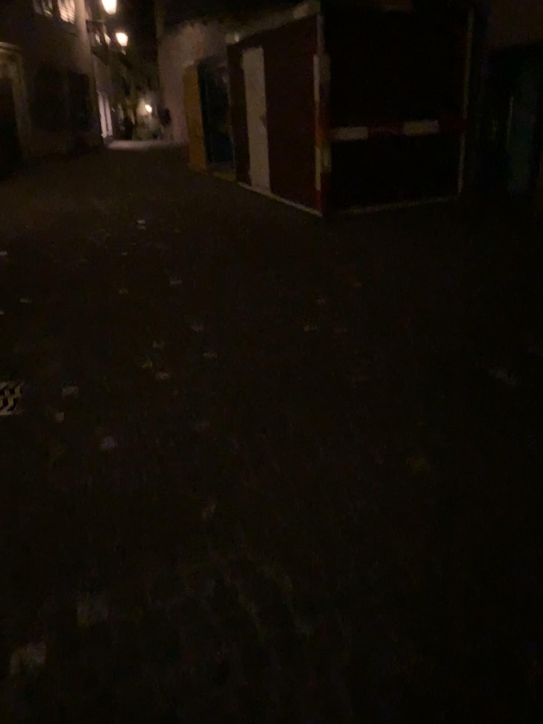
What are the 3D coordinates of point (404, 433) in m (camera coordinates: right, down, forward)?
(0.59, 0.34, 2.64)

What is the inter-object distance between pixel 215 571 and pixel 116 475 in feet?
2.46

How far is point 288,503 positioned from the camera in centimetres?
223

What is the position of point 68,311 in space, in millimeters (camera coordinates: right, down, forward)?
(-1560, -331, 4648)

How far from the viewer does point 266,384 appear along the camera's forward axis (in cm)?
318

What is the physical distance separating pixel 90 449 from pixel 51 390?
773mm

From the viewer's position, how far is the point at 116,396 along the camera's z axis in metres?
3.18

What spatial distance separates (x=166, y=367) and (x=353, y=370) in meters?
1.07

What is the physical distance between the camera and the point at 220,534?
2086mm

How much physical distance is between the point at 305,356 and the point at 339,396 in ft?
1.80

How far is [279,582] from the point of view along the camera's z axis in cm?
187

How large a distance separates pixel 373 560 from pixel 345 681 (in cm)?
45

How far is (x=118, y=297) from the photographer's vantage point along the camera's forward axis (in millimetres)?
4879

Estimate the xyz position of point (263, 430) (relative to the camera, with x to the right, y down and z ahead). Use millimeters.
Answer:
(-33, 345, 2748)

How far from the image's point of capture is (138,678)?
1.58 metres

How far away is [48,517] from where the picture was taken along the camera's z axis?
2.24m

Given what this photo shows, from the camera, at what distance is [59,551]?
2.06 metres
